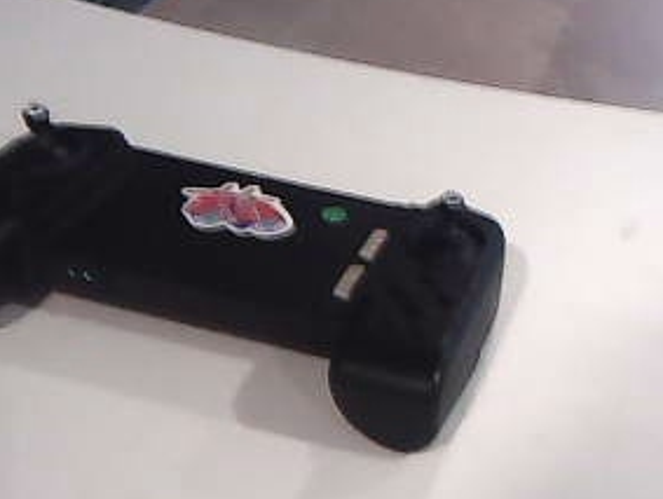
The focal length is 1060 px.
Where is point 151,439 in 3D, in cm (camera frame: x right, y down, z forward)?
(-6.1, 6.5, 37.8)

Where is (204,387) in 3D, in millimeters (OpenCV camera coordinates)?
(-45, 50, 397)

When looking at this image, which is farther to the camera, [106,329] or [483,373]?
[106,329]

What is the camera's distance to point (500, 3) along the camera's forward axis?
230.4cm

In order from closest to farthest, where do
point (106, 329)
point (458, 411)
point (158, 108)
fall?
1. point (458, 411)
2. point (106, 329)
3. point (158, 108)

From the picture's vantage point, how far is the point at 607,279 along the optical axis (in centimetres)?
43.4

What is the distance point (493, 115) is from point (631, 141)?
0.239 ft

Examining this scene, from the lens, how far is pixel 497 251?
1.310 feet

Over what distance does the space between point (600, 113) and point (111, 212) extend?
256 mm

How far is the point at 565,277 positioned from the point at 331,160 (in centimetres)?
13.8

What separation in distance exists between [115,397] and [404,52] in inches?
70.52

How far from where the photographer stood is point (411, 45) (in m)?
2.15

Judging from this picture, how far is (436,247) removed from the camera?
15.47 inches

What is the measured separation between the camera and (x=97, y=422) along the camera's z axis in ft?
1.27

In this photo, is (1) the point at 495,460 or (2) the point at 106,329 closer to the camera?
(1) the point at 495,460

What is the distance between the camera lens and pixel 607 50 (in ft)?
6.92

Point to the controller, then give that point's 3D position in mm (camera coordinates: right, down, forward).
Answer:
(202,261), at (-48, 4, 412)

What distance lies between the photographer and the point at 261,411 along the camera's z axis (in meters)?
0.39
